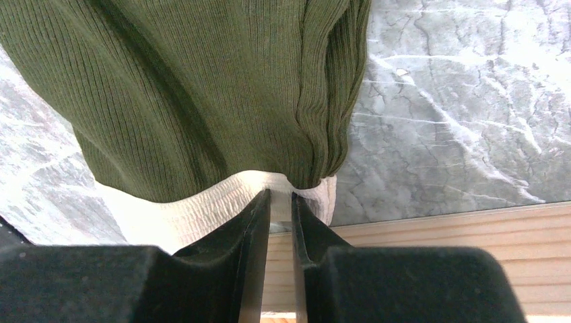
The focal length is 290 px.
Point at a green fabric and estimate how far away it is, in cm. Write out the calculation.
Location: (200, 89)
Edge pixels: (46, 101), (354, 101)
Apparent span = 354 - 46 = 308 px
Real span ~ 12.2 cm
Distance = focal length * real span / apparent span = 290 * 12.2 / 308 = 11.5 cm
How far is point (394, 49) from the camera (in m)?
0.104
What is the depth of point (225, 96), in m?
0.115
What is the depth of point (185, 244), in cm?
14.2
